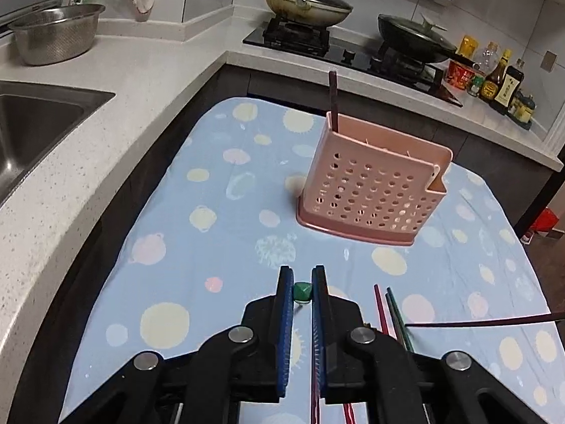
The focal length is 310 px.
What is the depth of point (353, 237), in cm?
42.6
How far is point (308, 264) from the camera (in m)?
0.37
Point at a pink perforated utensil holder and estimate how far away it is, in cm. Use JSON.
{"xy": [372, 186], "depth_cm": 37.4}
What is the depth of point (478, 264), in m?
0.45
